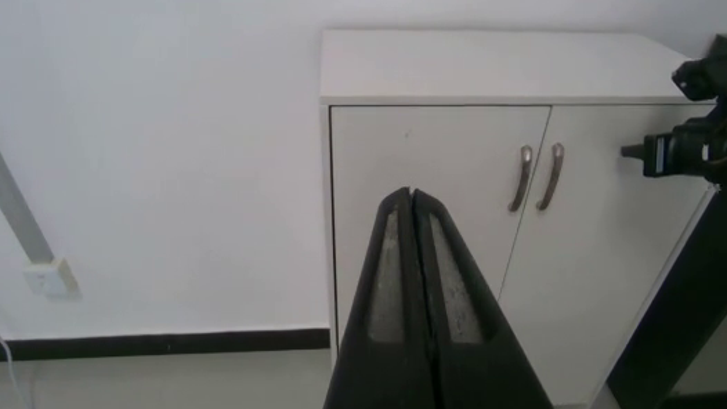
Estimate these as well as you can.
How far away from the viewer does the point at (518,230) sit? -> approximately 61.7 cm
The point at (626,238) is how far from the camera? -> approximately 64.4 cm
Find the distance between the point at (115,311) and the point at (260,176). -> approximately 51.4 cm
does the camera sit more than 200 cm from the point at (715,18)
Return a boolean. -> false
